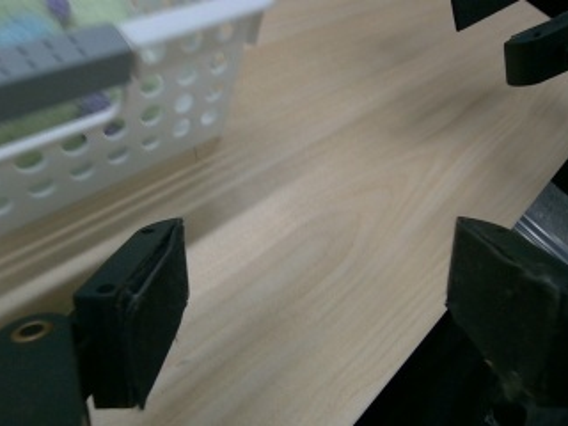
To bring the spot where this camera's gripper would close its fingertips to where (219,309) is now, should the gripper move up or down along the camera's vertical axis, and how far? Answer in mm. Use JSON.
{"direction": "down", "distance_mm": 31}

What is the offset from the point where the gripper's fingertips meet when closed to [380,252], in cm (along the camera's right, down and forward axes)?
(3.8, 1.2, 7.8)

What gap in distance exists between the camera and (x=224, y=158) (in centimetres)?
19.7

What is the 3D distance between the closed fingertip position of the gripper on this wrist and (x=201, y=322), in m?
0.07

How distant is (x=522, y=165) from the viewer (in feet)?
0.86

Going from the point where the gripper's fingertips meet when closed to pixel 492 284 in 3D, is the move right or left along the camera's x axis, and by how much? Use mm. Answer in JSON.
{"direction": "right", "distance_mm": 33}

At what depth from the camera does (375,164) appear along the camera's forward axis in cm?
22.5

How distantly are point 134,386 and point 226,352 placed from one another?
84mm

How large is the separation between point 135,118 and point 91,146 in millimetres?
19

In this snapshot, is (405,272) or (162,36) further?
(405,272)

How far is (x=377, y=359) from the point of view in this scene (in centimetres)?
16.2

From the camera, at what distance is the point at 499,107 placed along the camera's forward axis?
0.963 ft

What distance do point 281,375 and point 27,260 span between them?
0.348ft

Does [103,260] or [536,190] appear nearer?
[103,260]

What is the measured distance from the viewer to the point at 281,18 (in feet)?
0.91

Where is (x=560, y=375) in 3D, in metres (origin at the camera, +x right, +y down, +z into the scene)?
(0.048, 0.028, 0.065)

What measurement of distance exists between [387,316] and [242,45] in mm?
132

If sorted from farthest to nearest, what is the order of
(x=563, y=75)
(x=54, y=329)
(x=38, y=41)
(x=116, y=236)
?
(x=563, y=75), (x=116, y=236), (x=38, y=41), (x=54, y=329)

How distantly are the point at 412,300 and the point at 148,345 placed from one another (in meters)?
0.14

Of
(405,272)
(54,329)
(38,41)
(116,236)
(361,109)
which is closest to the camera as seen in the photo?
(54,329)

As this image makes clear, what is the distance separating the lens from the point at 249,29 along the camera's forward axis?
14.8 cm

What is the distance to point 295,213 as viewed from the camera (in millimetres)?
191

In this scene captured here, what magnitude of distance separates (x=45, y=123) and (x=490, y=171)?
0.25m

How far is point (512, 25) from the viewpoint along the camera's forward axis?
384 mm

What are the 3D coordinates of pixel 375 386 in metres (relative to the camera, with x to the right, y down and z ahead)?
(0.037, 0.071, 0.156)

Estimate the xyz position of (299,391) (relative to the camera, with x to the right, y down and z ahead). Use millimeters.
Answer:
(6, 68, 147)

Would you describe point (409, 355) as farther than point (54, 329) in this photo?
Yes
